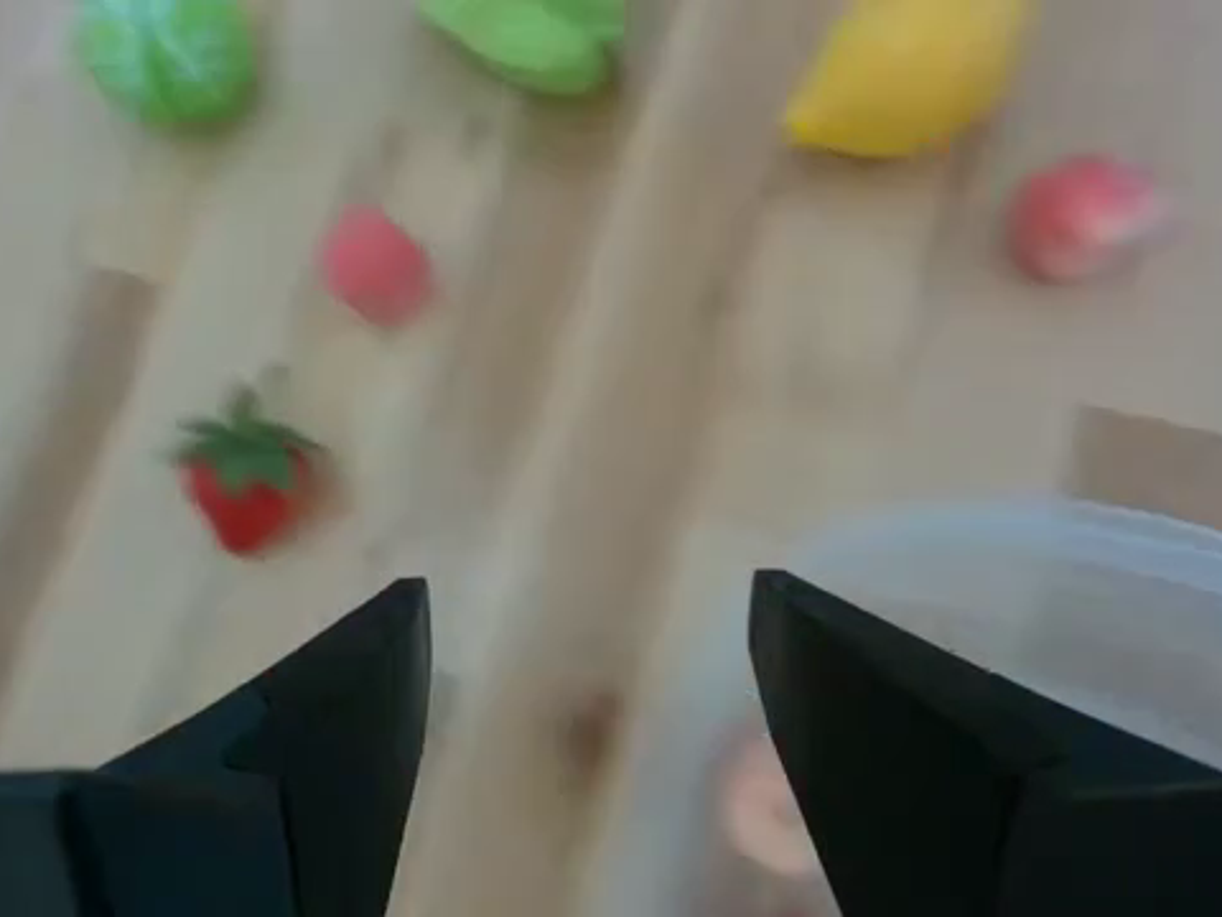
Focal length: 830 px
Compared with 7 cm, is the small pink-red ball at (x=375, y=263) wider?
no

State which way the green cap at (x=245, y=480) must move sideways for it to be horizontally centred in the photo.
right

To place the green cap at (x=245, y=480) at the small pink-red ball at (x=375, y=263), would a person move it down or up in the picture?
up

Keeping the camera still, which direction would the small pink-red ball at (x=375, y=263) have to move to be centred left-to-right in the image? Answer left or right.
right

